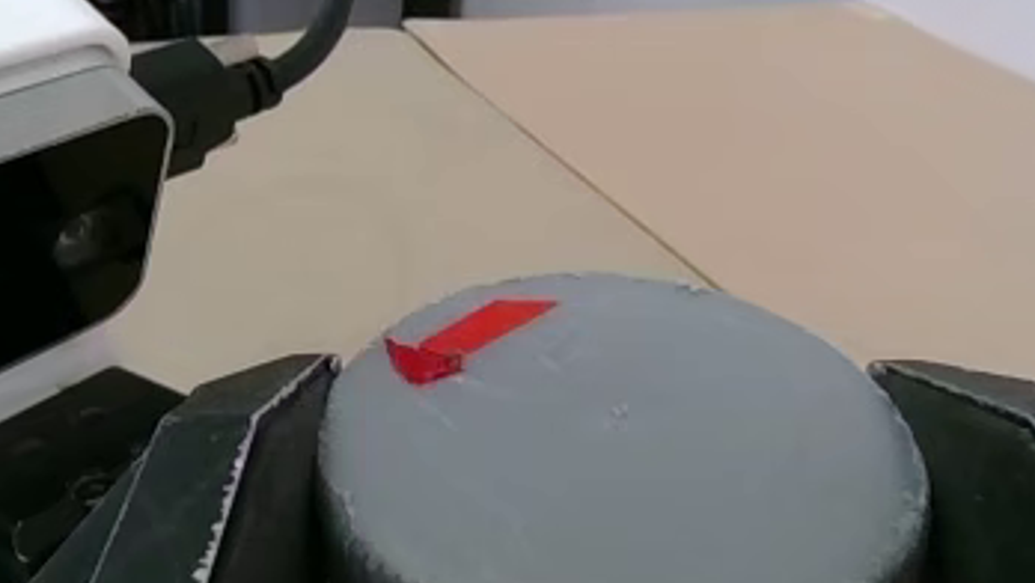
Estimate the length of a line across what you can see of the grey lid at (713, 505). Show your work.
True size ~ 4.3 cm
Endpoints: (325, 505), (926, 505)
Apparent size = 926 - 325 = 601 px
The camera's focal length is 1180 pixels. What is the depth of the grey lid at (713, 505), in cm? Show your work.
Distance = focal length * true size / apparent size = 1180 * 4.3 / 601 = 8.4 cm
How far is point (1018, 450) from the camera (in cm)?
7.8
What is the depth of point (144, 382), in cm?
17.5
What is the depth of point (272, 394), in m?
0.086
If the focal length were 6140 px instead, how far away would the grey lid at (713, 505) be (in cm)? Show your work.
Distance = focal length * true size / apparent size = 6140 * 4.3 / 601 = 43.9 cm
